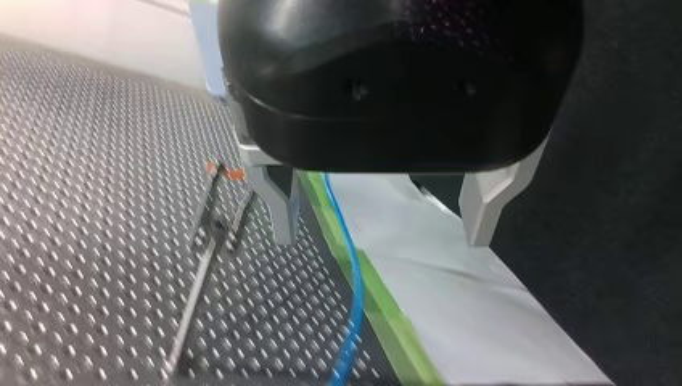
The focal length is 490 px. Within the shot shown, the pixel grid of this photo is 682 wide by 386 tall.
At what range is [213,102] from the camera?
0.868 meters

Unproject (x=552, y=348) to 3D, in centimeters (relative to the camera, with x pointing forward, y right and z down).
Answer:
(61.3, 25.7, 17.5)

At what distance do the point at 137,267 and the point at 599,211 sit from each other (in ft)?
2.008

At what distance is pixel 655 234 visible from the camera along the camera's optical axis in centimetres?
62.1

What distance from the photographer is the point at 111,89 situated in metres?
0.737

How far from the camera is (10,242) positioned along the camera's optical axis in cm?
39.8

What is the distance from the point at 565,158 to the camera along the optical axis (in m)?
0.773

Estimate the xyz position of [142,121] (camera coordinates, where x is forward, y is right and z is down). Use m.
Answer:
(0.686, -0.286, -0.122)

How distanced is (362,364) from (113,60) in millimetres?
709

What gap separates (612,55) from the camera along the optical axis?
0.728m

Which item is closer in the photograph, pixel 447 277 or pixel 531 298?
pixel 447 277

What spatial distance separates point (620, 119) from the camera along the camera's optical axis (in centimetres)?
70.5

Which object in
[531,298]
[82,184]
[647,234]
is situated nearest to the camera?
[82,184]

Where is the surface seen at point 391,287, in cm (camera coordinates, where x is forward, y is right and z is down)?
(57.2, 5.3, 9.2)

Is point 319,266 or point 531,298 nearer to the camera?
point 319,266

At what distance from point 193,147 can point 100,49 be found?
363 millimetres

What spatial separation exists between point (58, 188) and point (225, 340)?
238mm

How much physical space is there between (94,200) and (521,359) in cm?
48.9

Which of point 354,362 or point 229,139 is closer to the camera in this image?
point 354,362

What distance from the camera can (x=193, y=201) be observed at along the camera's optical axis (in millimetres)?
559

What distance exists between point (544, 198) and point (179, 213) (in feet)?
1.852

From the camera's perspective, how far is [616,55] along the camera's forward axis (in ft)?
2.369

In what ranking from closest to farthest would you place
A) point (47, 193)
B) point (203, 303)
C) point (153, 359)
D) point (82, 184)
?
point (153, 359)
point (203, 303)
point (47, 193)
point (82, 184)
